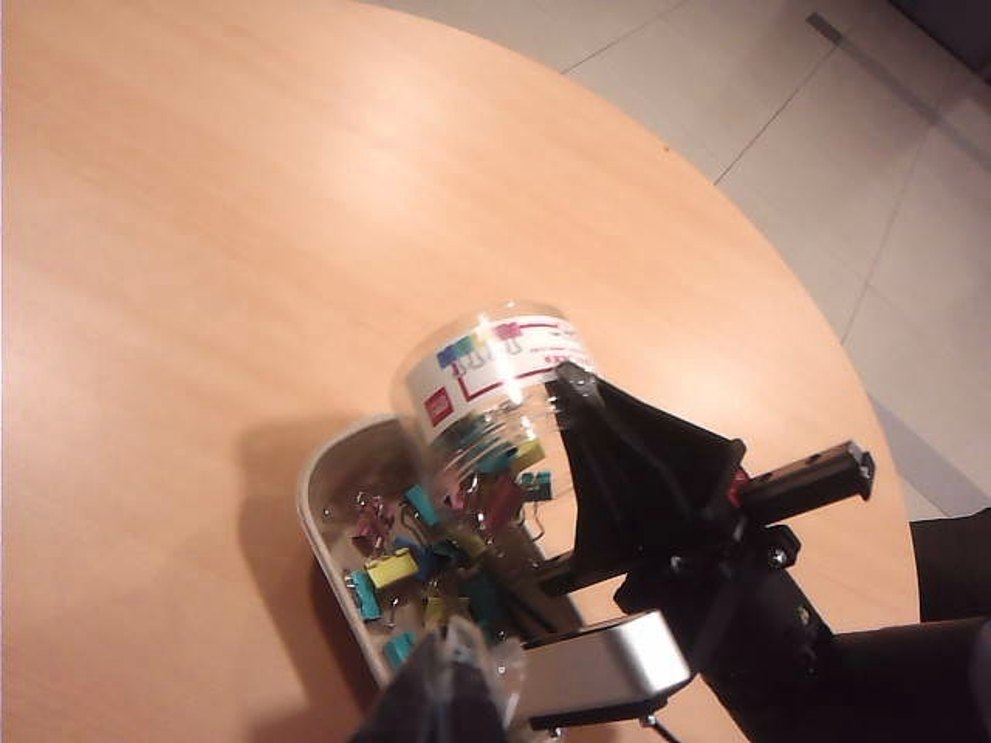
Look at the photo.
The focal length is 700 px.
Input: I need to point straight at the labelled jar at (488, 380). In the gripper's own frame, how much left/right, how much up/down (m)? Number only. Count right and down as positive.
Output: [-0.001, 0.066]
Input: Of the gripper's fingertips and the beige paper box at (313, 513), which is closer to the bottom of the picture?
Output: the gripper's fingertips
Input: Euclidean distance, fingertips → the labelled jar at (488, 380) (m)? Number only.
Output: 0.203
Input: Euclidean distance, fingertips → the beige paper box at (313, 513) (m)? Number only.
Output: 0.287
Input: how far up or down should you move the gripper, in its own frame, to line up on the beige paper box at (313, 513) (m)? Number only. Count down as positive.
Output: 0.161
